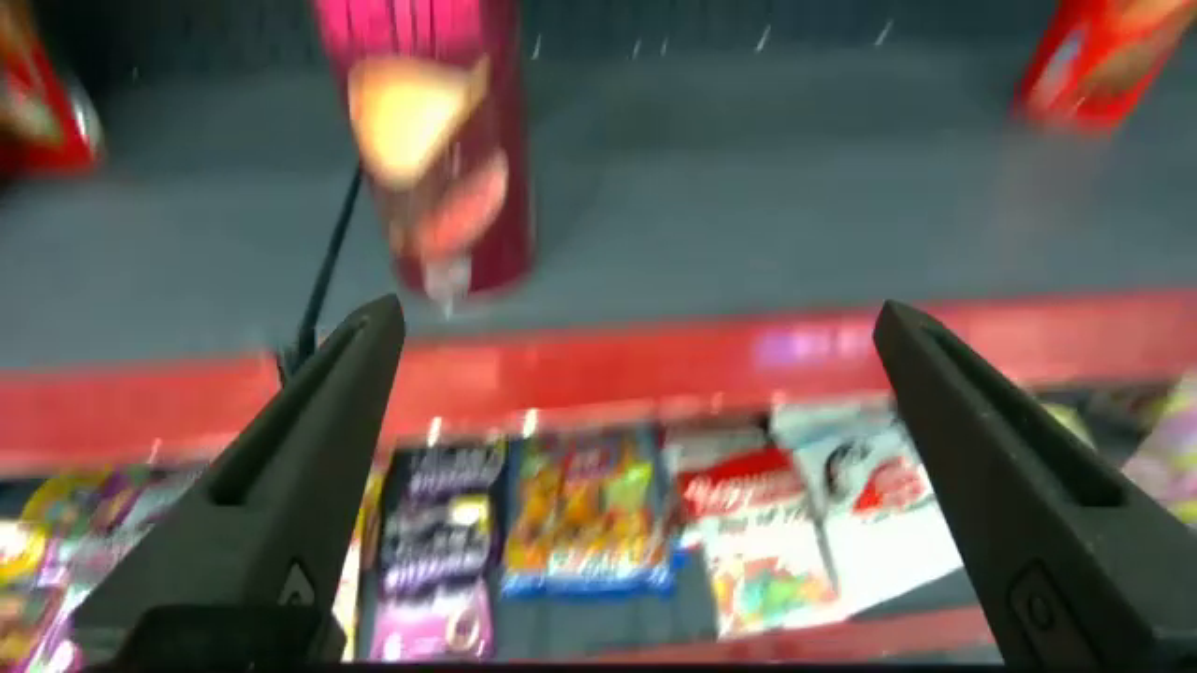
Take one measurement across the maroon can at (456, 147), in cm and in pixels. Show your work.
Physical size ≈ 5.9 cm
Opposite edges: (361, 154), (525, 143)
Size in pixels = √((525 − 361)² + (154 − 143)²) = 164 px
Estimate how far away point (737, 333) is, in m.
0.255
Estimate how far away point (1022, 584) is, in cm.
8.4
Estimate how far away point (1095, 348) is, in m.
0.273
